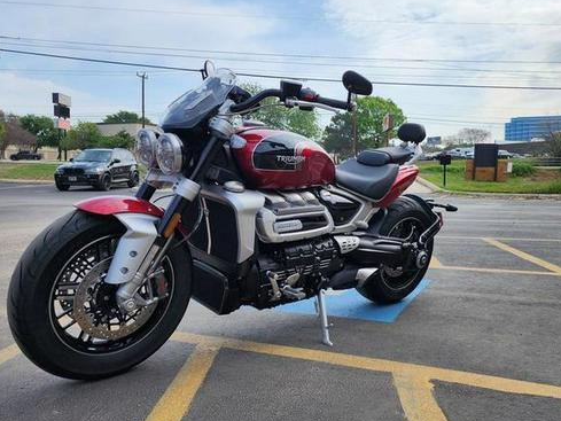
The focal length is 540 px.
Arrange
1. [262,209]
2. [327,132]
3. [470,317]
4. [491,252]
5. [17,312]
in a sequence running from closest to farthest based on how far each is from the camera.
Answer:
[17,312] < [262,209] < [470,317] < [327,132] < [491,252]

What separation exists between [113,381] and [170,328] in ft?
1.39

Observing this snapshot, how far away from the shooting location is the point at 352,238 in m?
3.91

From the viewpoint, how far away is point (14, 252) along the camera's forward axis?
6.69 m

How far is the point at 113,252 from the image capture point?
298 centimetres

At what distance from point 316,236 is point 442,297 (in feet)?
6.01

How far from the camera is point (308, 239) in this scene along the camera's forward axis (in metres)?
3.60

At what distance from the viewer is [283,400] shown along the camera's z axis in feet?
9.19

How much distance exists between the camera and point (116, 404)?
107 inches

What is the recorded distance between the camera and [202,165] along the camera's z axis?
3023 mm

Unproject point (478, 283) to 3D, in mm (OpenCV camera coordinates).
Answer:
(1953, 724, 5420)

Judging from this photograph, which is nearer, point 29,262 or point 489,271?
point 29,262

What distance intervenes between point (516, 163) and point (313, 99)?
32.5 metres

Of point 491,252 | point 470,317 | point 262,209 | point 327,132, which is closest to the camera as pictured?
point 262,209

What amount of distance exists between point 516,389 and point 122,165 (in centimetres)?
1915

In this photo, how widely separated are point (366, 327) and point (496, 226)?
6.99 m

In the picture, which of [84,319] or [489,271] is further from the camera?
[489,271]

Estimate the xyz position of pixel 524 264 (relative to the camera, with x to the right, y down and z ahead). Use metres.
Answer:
(2.83, 0.63, 6.41)

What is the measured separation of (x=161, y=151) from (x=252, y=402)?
4.67ft

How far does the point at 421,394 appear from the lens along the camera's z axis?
2922 millimetres

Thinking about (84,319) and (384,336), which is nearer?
(84,319)

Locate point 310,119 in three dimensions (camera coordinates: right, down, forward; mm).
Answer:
(218, -666, 3986)

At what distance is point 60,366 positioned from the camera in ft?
9.07
